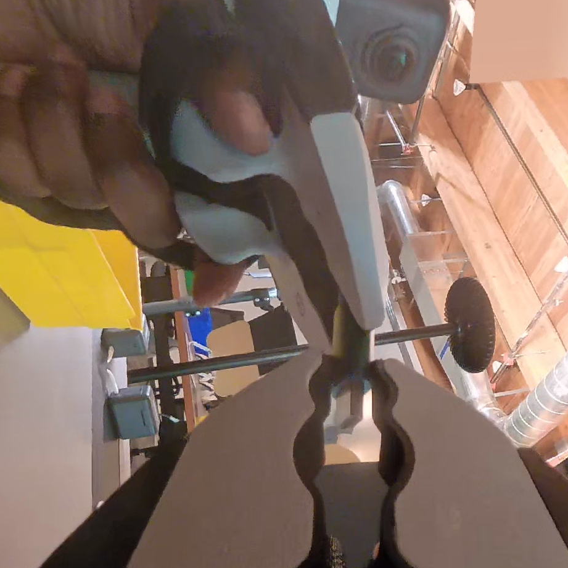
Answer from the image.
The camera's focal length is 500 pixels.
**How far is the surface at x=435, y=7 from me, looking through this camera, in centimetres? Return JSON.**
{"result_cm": 21.8}

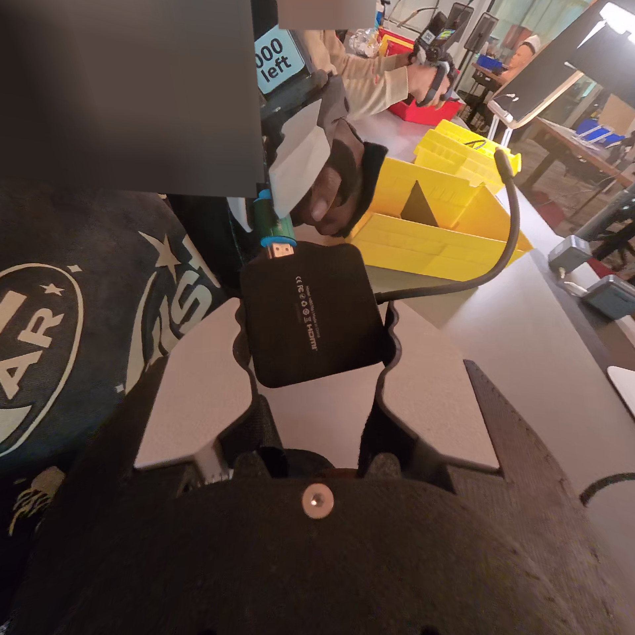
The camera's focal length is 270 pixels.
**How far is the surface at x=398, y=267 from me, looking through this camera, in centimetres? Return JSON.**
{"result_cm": 46.9}

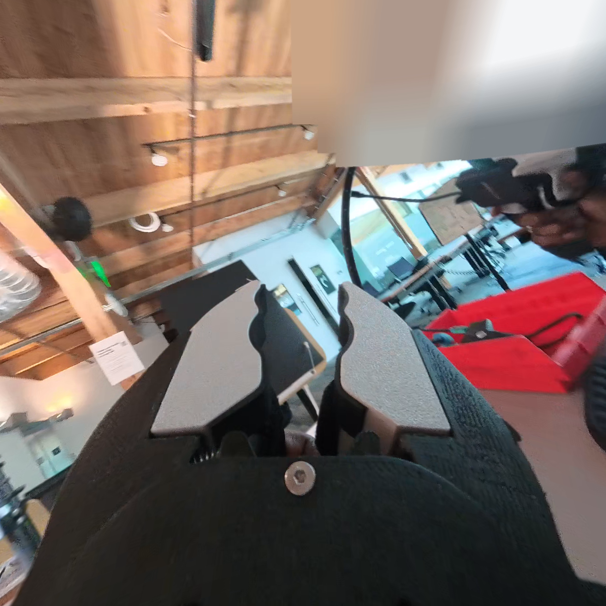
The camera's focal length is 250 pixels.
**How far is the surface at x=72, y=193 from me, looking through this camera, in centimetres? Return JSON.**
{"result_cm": 267.8}

